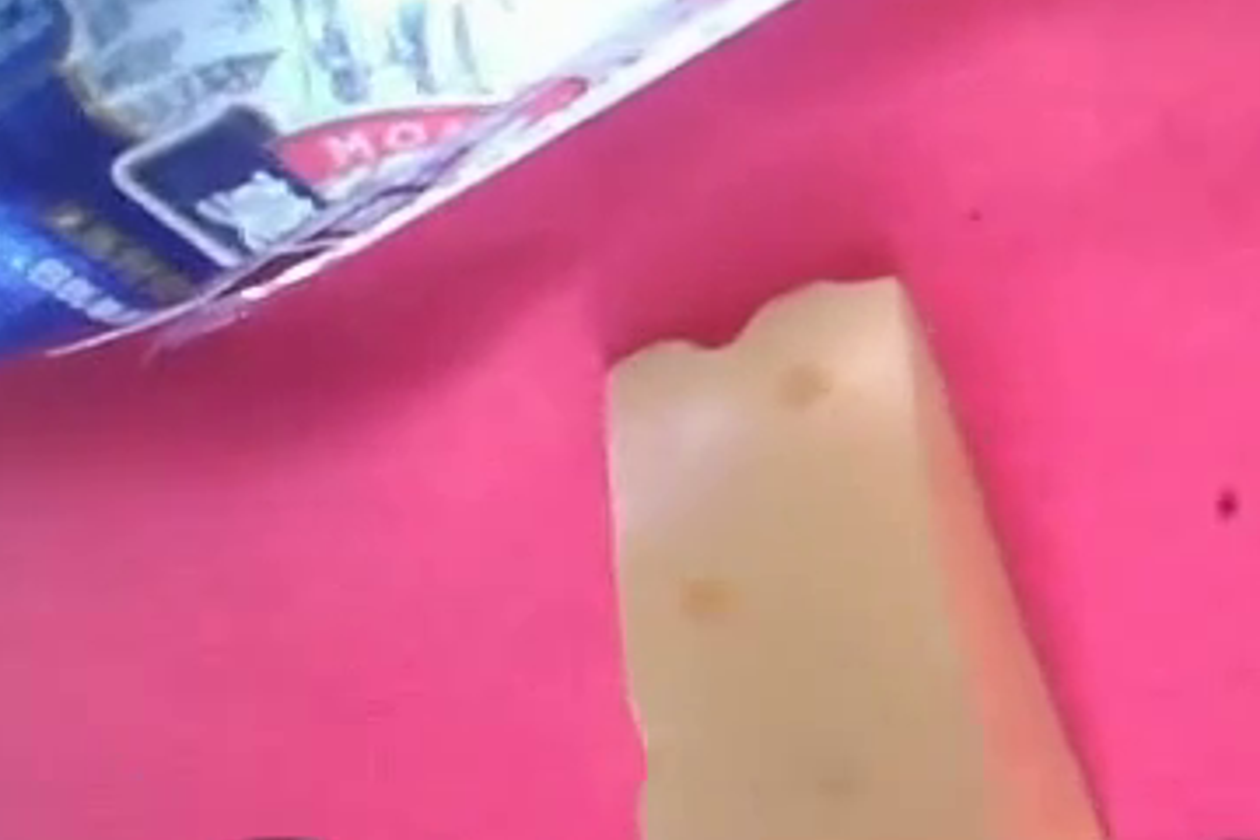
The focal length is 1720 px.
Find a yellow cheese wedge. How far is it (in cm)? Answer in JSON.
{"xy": [873, 834], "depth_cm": 14.7}
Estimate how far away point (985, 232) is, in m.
0.166
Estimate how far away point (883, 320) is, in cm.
16.7
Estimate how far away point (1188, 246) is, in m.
0.163
